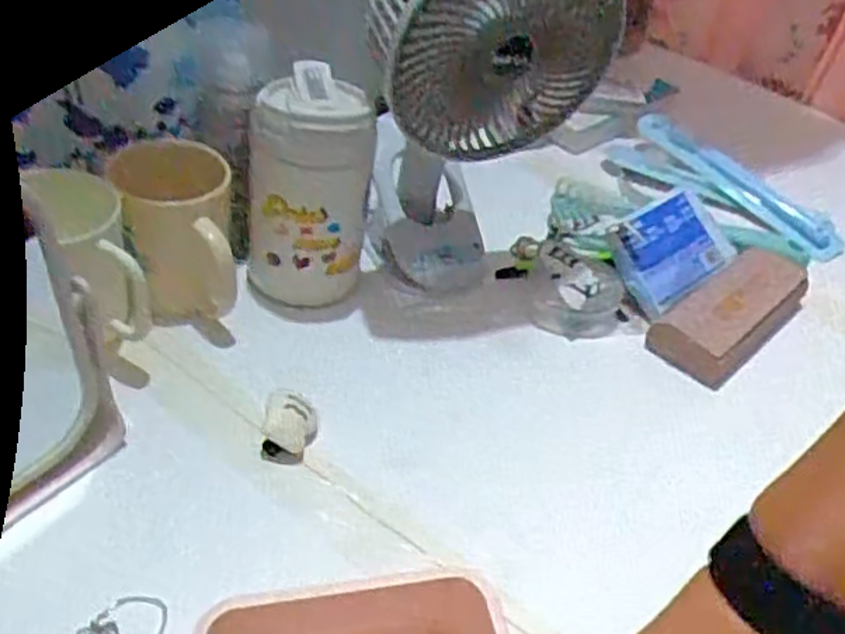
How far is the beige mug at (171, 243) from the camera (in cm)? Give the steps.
Edges: (166, 138), (176, 325)
True size ≈ 13.2 cm
Size in the image = √((176 − 166)² + (325 − 138)²) = 187 px
Focal length ≈ 840 px
Depth = focal length × true size ÷ size in the image = 840 × 13.2 ÷ 187 = 59.3 cm
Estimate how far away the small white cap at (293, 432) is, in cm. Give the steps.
Edges: (288, 391), (288, 465)
True size ≈ 4.6 cm
Size in the image = 465 − 391 = 74 px
Depth = focal length × true size ÷ size in the image = 840 × 4.6 ÷ 74 = 52.2 cm
